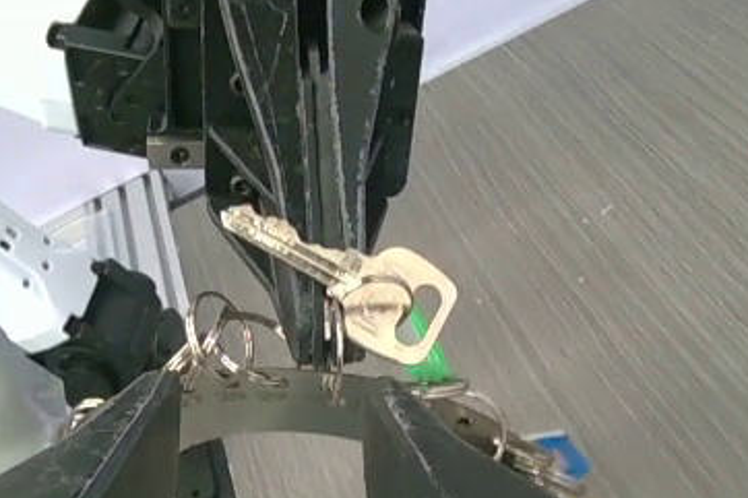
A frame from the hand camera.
Could you work out how far sideways the hand has to go to line up with the toothed silvery key?
A: right 23 mm
B: left 23 mm

A

From the tips of the fingers, how far forward along the approach axis is the toothed silvery key?
A: 18 mm
B: 29 mm

B

